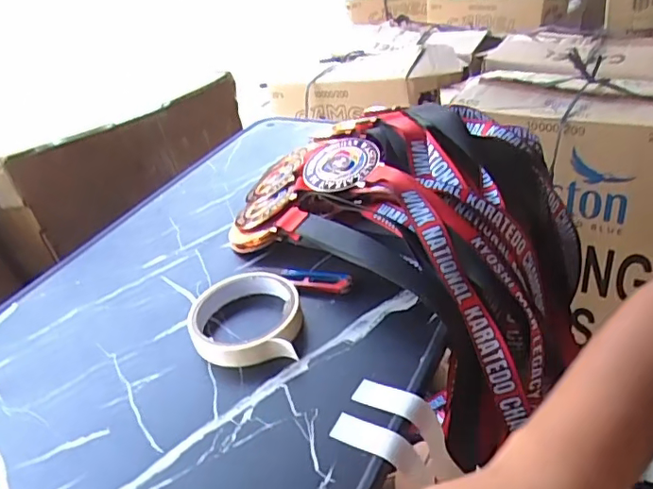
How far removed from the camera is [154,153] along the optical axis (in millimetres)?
800

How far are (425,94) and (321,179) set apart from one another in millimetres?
886

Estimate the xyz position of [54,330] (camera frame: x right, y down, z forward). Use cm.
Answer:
(-24.0, 7.6, 48.5)

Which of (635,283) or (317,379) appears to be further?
(635,283)

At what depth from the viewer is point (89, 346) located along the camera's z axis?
0.46m

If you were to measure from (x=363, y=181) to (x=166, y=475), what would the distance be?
11.37 inches

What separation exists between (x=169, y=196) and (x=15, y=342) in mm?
247

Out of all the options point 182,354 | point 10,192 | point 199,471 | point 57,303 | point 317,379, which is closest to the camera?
point 199,471

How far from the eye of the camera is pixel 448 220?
445mm

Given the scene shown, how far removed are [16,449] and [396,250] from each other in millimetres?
313

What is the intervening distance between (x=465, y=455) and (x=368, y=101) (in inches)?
45.41

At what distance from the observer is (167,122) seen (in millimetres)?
821

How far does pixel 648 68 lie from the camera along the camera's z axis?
1117mm

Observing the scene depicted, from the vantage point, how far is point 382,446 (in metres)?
0.34

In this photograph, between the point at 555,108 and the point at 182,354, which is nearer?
the point at 182,354

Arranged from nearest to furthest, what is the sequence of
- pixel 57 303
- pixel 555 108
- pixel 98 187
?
1. pixel 57 303
2. pixel 98 187
3. pixel 555 108

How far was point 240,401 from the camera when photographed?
38.3 centimetres

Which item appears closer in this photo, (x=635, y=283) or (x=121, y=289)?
(x=121, y=289)

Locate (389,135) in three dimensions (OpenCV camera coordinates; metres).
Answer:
(0.064, -0.110, 0.545)

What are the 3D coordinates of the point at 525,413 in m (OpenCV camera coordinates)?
(0.153, 0.130, 0.415)

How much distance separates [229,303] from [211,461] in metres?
0.15

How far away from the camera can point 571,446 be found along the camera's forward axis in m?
0.24

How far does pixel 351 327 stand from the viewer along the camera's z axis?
0.42 m
